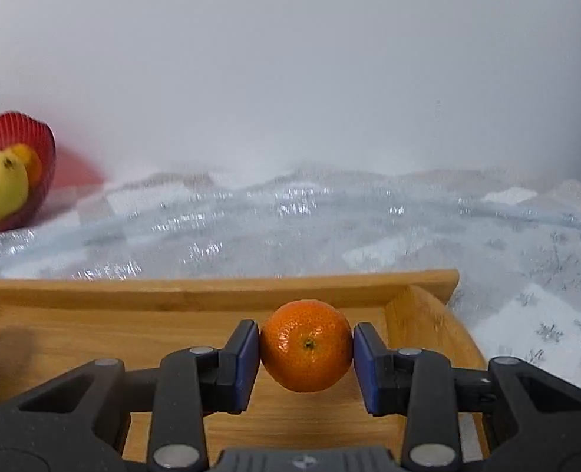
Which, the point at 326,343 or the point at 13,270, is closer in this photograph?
the point at 326,343

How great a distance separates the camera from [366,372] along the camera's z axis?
0.107 m

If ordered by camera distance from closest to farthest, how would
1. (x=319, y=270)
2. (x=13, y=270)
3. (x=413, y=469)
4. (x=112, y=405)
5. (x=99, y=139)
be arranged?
(x=413, y=469) < (x=112, y=405) < (x=319, y=270) < (x=13, y=270) < (x=99, y=139)

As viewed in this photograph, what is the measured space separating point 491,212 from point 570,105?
0.843ft

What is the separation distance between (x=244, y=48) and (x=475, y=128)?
0.301 meters

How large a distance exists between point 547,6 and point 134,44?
518mm

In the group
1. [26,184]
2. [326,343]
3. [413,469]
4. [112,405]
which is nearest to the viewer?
[413,469]

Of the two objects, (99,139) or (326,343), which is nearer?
(326,343)

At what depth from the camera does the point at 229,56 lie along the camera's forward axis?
1.624ft

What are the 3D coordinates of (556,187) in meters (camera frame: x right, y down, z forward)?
(0.296, -0.053, 0.423)

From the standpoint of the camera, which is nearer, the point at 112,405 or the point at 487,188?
the point at 112,405

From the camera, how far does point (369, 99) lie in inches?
19.87

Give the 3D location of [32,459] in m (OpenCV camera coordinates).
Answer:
(-0.039, 0.033, 0.051)

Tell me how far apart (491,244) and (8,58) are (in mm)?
663

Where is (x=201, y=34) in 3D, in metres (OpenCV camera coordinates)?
(-0.109, -0.243, 0.484)

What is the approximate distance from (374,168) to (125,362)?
0.409m

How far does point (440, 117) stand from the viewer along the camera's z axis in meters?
0.504

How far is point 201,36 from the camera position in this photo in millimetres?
485

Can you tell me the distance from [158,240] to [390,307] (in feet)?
0.716

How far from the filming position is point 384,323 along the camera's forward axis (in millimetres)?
233

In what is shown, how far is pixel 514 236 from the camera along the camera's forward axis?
32.3cm

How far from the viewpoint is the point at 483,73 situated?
1.540 feet

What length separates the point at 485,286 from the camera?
0.268 meters
